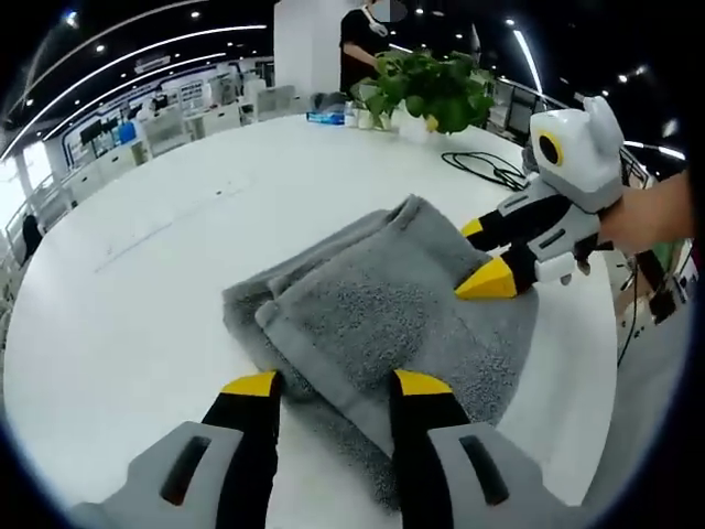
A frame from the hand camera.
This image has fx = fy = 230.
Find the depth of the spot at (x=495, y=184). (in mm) Approximately 406 millimetres.
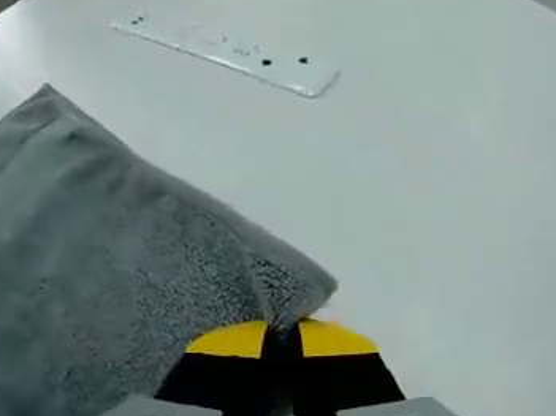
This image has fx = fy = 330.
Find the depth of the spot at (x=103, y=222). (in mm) Approximately 171 millimetres.
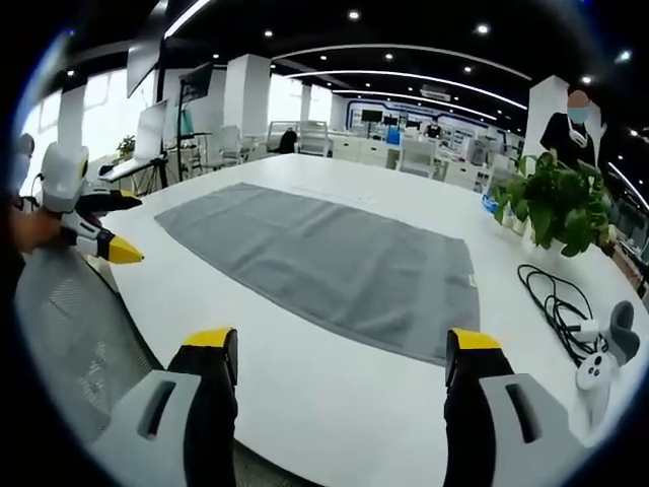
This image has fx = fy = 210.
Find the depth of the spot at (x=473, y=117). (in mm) Approximately 4956 millimetres.
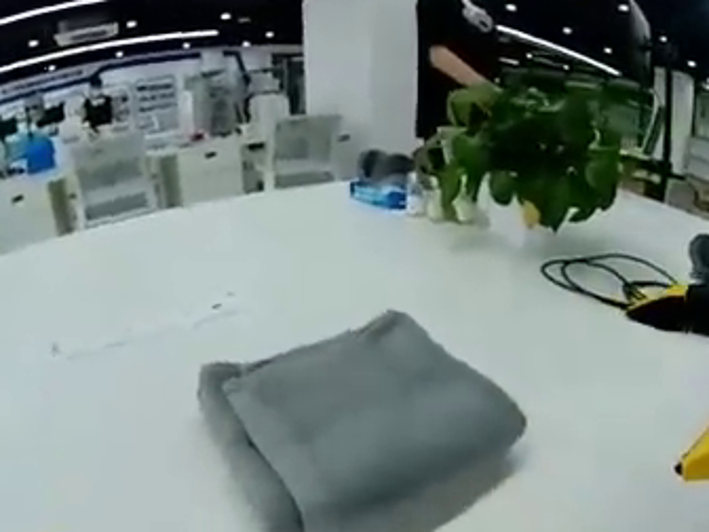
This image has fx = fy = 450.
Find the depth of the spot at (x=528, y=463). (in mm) Approximately 290 millimetres.
